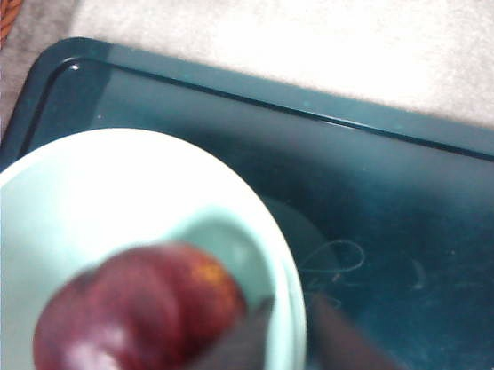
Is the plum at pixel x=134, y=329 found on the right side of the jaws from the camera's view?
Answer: No
